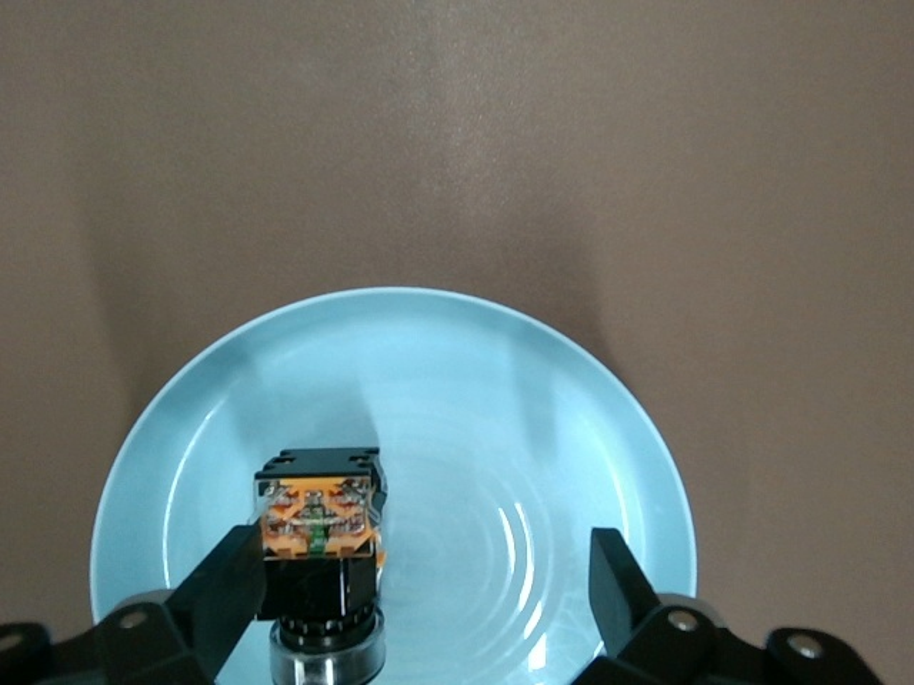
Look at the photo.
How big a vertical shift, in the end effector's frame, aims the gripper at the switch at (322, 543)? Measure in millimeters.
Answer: Up by 8 mm
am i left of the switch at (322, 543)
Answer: No
